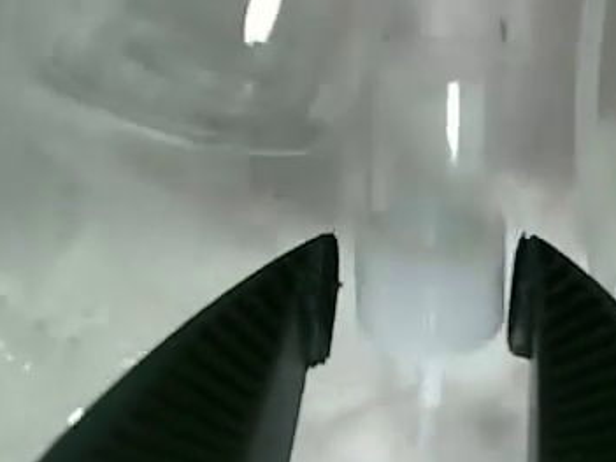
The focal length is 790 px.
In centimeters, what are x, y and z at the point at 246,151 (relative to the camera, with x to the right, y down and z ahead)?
(-1.0, -1.3, 13.4)

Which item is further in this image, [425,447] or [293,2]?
[425,447]

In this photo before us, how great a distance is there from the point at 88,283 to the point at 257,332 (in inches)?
1.75

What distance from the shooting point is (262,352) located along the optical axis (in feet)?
0.35

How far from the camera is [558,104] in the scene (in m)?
0.13

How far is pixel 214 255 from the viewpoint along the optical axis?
140 millimetres

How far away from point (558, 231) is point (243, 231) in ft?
0.18

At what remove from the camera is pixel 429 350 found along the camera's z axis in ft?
0.42

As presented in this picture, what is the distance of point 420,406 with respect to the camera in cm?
15.2

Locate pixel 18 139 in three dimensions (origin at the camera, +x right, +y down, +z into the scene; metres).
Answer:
(-0.046, -0.015, 0.134)

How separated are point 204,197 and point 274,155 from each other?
14 millimetres

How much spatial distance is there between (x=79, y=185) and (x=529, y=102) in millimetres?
76

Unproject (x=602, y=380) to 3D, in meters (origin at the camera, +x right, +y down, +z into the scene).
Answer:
(0.037, 0.019, 0.096)

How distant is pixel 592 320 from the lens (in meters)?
0.11

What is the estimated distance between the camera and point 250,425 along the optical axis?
96 mm

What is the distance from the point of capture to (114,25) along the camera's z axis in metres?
0.13

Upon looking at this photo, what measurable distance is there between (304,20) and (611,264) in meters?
0.07

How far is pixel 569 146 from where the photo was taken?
5.16 inches
